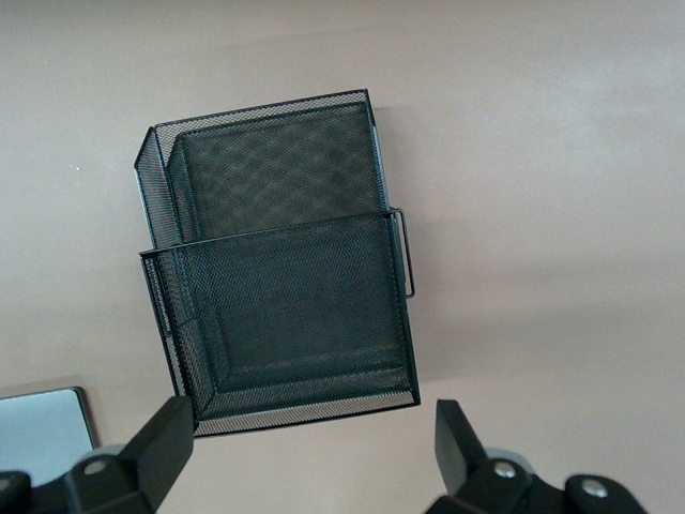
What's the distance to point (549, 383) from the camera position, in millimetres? 574 millimetres.
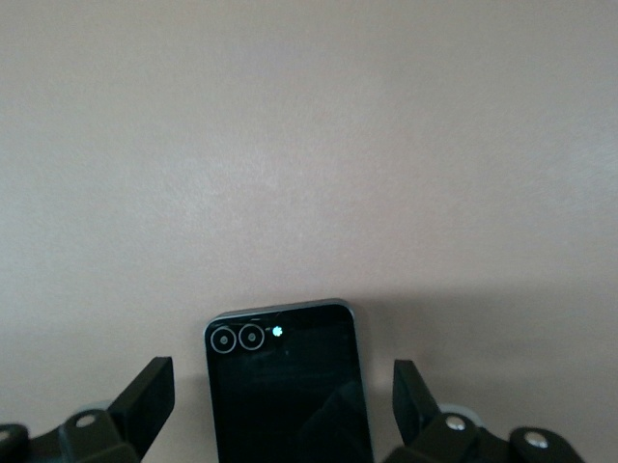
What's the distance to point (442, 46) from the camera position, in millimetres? 195 millimetres.
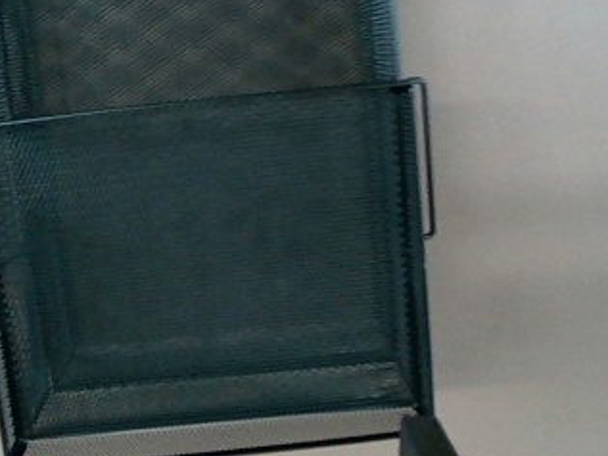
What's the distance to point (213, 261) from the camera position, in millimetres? 533 millimetres.
